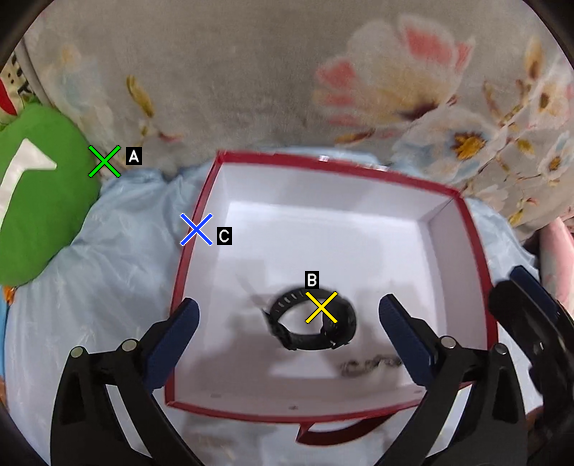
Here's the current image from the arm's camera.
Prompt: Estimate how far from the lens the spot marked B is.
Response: 23.6 centimeters

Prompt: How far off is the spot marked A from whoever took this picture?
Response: 29.6 centimeters

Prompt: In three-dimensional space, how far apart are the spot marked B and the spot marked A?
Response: 44.6 centimeters

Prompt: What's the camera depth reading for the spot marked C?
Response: 18.3 centimeters

